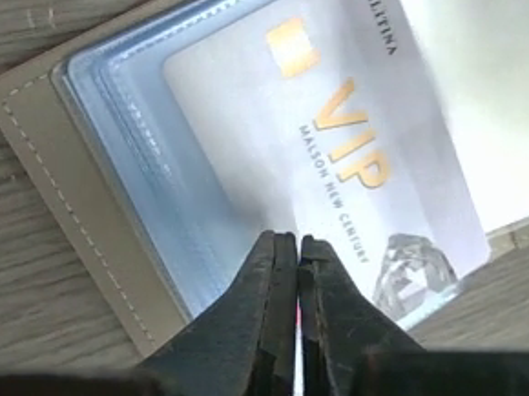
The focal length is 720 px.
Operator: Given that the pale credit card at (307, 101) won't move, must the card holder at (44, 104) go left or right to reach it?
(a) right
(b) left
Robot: a
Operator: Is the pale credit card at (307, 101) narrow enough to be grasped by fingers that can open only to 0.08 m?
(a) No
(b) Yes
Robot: b
